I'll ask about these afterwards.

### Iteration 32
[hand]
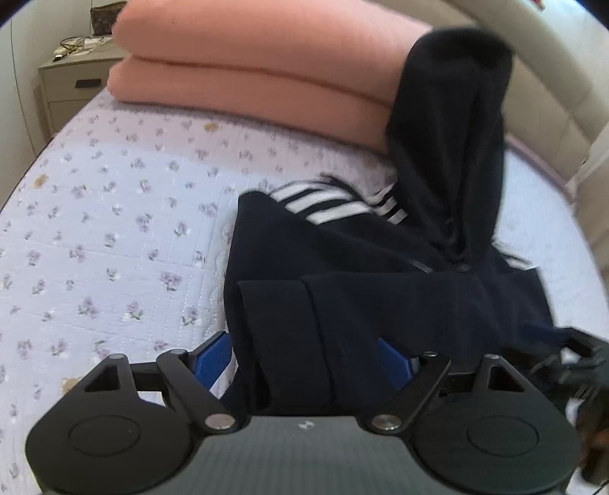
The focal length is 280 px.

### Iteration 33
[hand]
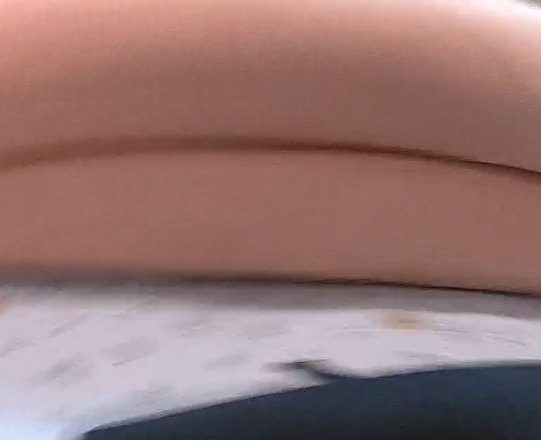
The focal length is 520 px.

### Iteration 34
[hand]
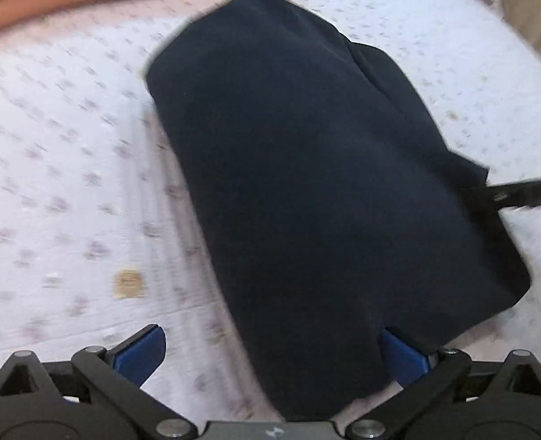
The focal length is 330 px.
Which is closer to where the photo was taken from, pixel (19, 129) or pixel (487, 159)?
I'd say pixel (19, 129).
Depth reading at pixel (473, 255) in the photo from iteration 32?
333 mm or so.
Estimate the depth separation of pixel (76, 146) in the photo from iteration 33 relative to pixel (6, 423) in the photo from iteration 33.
100 mm.
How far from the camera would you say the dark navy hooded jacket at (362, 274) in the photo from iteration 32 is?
Looks like 239 mm.
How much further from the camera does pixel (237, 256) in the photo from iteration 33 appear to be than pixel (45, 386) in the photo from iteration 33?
Roughly 88 mm.
